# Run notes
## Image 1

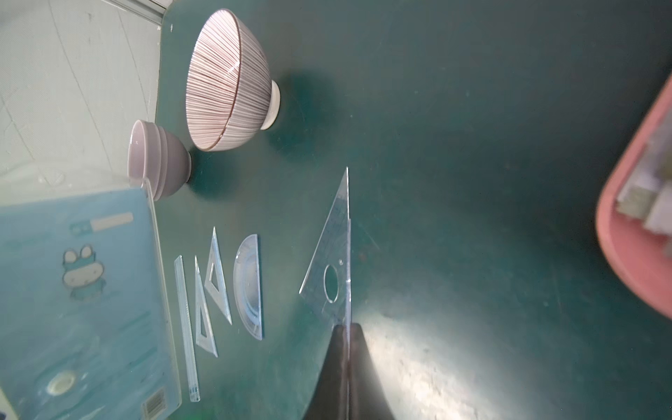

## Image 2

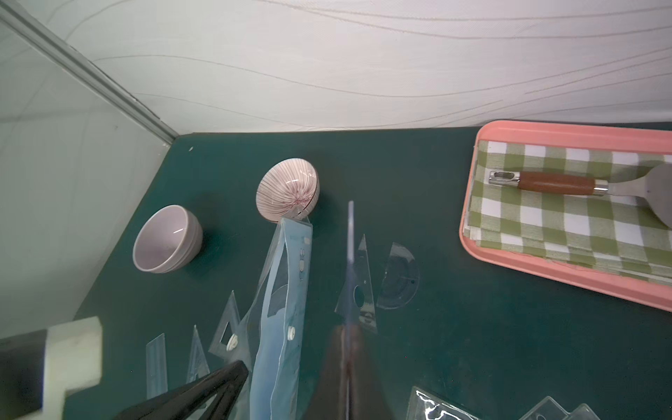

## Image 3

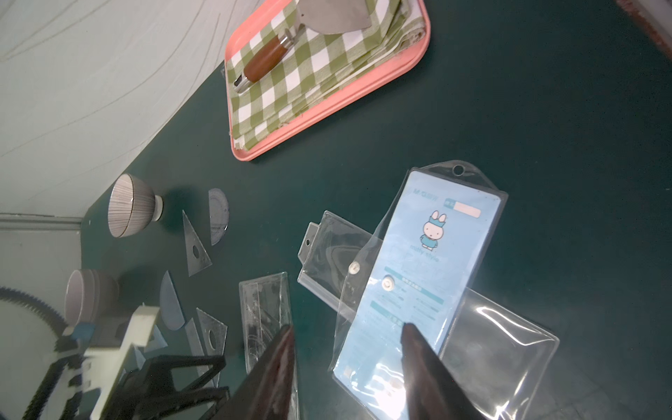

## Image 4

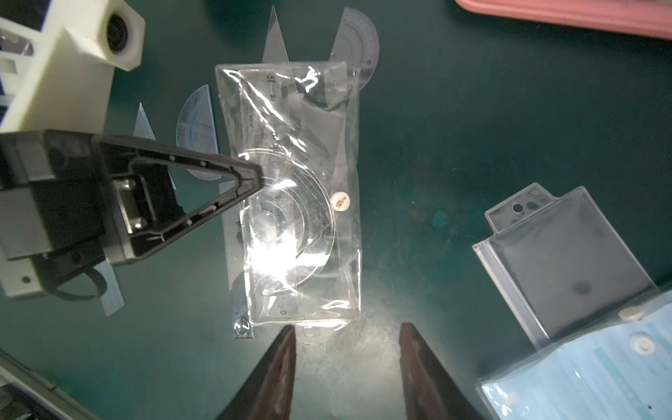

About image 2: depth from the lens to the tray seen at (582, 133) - 34.2 centimetres
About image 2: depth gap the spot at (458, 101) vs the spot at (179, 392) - 24.6 centimetres
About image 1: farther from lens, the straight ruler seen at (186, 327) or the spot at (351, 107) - the straight ruler seen at (186, 327)
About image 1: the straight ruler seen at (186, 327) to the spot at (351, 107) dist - 42.5 centimetres
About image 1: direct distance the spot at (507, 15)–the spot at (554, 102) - 5.3 centimetres
